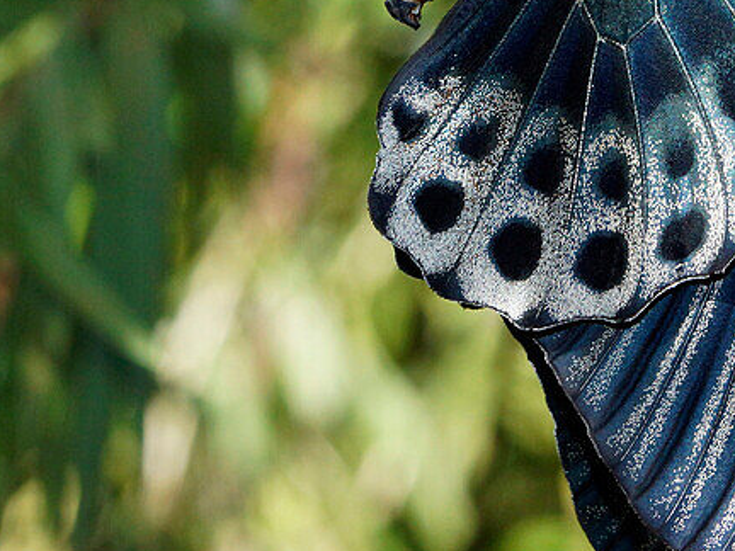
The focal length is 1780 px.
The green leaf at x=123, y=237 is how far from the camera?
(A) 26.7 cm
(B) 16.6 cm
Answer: (A)
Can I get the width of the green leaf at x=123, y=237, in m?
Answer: 0.013 m.
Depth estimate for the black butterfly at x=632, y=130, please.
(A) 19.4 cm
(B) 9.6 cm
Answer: (A)
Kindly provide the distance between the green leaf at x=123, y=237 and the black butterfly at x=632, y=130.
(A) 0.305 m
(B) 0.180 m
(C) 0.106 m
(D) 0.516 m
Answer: (C)
